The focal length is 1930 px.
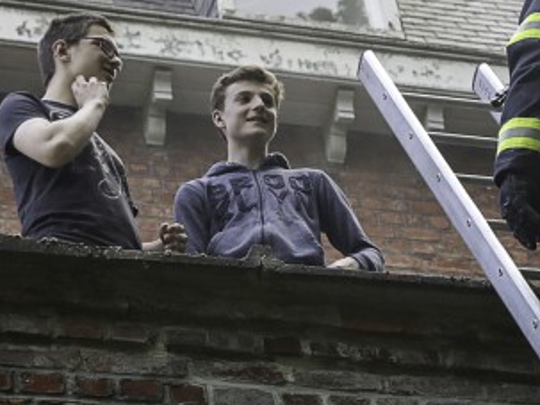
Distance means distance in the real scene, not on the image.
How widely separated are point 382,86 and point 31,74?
4.69 m

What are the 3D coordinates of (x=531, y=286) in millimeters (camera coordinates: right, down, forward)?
(810, 259, 5949)

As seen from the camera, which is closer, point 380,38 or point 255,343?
point 255,343

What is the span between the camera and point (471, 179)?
241 inches

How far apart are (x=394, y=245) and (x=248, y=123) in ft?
14.6

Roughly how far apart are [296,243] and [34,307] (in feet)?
3.65

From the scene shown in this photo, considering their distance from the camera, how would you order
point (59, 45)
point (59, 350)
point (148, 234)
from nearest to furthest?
point (59, 350) < point (59, 45) < point (148, 234)

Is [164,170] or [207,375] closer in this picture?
[207,375]

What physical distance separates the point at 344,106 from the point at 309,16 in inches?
45.4

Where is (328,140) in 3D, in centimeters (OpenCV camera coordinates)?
(35, -37, 1135)

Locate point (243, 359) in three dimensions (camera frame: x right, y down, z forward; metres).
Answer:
(-0.08, 0.45, 5.61)

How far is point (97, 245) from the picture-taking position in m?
5.94

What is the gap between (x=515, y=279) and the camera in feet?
17.9

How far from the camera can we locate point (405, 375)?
5.75 m

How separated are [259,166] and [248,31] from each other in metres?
4.42

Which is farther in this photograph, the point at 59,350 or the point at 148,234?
the point at 148,234

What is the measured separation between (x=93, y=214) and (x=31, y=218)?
0.19 meters

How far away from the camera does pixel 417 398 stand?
18.8ft

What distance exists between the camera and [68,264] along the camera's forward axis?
5.45 metres

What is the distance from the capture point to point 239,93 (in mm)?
6865

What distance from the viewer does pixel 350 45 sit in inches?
445

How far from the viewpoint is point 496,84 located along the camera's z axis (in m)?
6.56

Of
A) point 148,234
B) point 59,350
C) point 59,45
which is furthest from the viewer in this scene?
point 148,234
